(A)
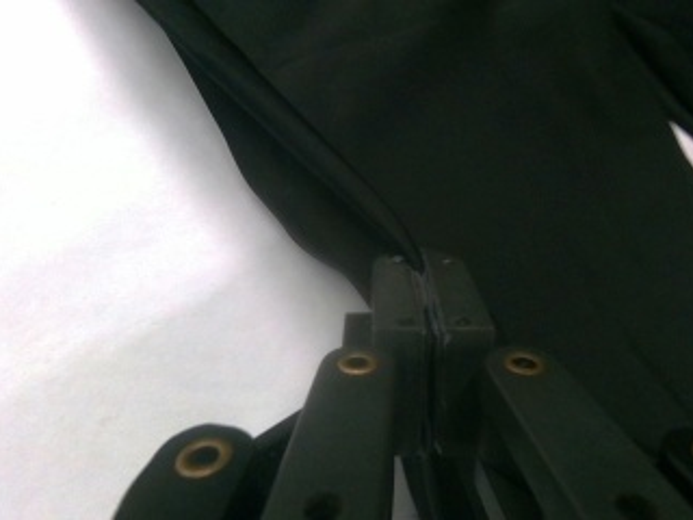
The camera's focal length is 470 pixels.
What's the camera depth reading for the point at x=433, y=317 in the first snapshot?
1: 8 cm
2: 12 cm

1

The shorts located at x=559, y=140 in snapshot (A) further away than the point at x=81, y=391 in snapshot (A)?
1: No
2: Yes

2

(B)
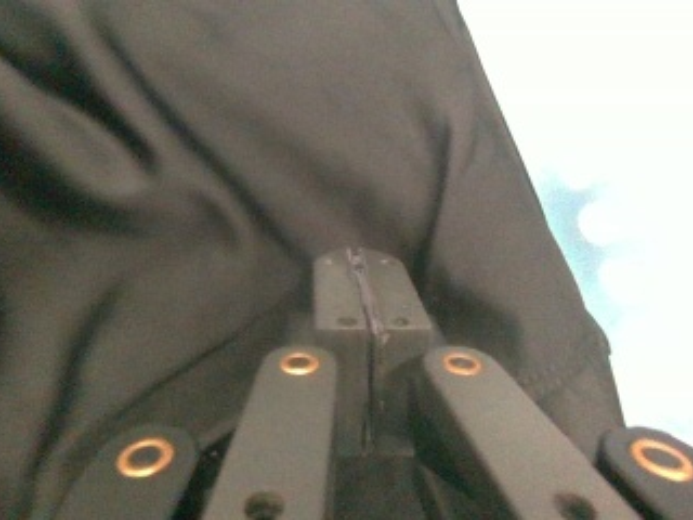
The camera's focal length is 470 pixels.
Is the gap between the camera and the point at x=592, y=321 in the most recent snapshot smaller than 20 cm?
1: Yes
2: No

1

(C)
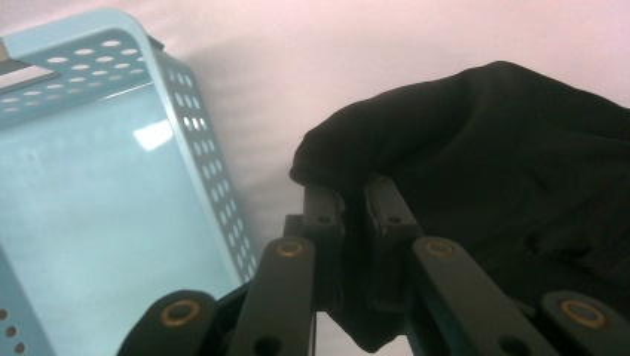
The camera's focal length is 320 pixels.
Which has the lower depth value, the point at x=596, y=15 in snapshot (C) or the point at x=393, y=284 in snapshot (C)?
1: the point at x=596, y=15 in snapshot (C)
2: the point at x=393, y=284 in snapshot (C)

2

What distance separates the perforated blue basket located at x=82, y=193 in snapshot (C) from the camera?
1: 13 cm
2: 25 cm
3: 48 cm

2

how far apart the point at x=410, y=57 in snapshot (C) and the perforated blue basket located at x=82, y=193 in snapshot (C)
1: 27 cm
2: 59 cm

1

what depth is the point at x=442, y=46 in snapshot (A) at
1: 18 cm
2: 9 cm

1

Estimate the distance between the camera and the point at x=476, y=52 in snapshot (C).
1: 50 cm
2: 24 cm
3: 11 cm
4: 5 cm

2

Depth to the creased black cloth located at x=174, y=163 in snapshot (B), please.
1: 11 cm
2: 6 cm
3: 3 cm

1

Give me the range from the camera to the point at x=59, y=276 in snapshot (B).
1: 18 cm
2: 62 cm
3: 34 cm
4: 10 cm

4

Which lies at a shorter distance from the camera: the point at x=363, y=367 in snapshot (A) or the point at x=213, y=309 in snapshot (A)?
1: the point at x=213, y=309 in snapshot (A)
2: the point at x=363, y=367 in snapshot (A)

2

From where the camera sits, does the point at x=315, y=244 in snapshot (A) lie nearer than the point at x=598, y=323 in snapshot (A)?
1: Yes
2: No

1

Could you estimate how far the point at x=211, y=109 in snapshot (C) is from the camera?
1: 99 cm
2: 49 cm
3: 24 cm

3

